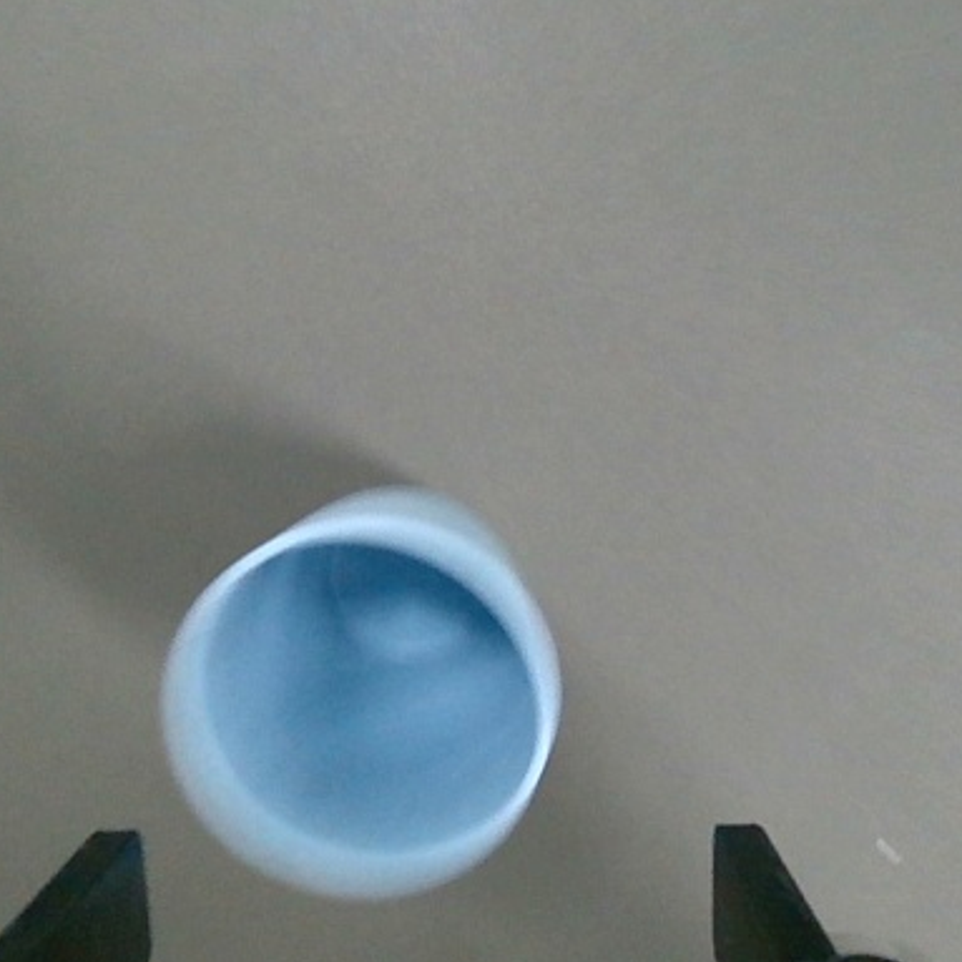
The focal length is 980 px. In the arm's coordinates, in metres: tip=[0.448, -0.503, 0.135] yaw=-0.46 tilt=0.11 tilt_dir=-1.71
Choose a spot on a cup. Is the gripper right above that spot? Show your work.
Cup: at (362, 681)
Where the gripper would land: (445, 646)
Gap right in the image ~ -0.024 m
Gap up in the image ~ -0.005 m
Image right, in the arm's axes = (cos(yaw), sin(yaw)) = (cos(-0.46), sin(-0.46)) = (0.896, -0.444)
Image up, in the arm's axes = (-sin(yaw), cos(yaw)) = (0.444, 0.896)
Move = gap right * image right + gap up * image up = -0.024 * (0.896, -0.444) + (-0.005) * (0.444, 0.896) = (-0.024, 0.006) m
New position = tip + move = (0.448, -0.503) + (-0.024, 0.006) = (0.424, -0.497) m
Length of the move = sqrt((-0.024)**2 + 0.006**2) = 0.025 m
Lined up (within 0.02 m)? 0.025 >= 0.02, so no
